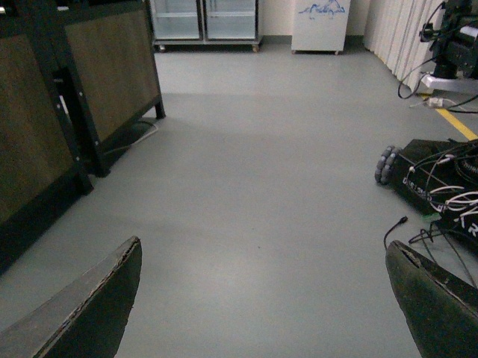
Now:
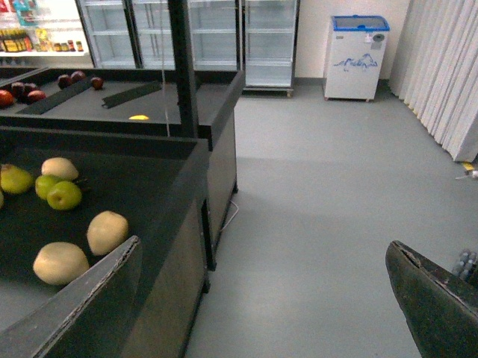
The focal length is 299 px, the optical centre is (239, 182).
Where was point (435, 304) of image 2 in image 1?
on the gripper
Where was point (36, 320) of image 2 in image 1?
on the gripper
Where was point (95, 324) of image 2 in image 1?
on the gripper
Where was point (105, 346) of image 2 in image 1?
on the gripper
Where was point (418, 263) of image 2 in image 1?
on the gripper
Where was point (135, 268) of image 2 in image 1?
on the gripper
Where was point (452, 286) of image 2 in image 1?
on the gripper
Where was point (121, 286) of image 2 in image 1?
on the gripper
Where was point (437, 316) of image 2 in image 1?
on the gripper
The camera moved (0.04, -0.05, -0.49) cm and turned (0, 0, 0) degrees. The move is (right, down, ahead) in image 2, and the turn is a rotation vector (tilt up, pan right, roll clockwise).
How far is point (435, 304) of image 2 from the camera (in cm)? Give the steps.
In image 1: it moves with the camera, so can't triangulate
Depth ≈ 7.8 cm
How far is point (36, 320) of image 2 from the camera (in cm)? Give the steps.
In image 1: it moves with the camera, so can't triangulate
Depth ≈ 6.5 cm
